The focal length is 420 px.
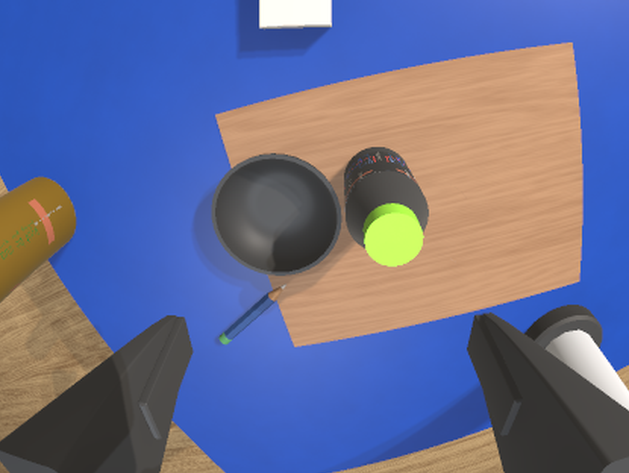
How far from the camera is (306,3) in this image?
0.228m

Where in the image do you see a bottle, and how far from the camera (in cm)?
(384, 206), 21.0 cm

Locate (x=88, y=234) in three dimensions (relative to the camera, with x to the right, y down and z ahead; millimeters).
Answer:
(-201, 1, 333)

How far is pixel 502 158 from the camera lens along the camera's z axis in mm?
285

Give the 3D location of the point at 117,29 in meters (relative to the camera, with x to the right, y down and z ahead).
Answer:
(-0.149, -0.150, 0.257)

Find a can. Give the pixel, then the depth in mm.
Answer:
(3, 243), 233 mm

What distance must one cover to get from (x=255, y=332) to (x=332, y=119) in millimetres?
200

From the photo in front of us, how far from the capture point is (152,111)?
28.4cm

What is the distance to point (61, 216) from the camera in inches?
11.82

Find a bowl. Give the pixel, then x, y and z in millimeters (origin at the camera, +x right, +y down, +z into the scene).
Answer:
[276,214], at (-28, -16, 310)

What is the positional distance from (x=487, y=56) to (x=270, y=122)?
0.161 metres

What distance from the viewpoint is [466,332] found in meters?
0.357

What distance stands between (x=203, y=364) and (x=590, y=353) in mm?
360

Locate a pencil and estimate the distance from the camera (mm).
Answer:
(250,316), 346 mm

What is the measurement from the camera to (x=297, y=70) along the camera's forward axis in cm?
26.8

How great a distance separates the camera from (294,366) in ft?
1.254

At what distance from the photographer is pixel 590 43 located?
0.789ft
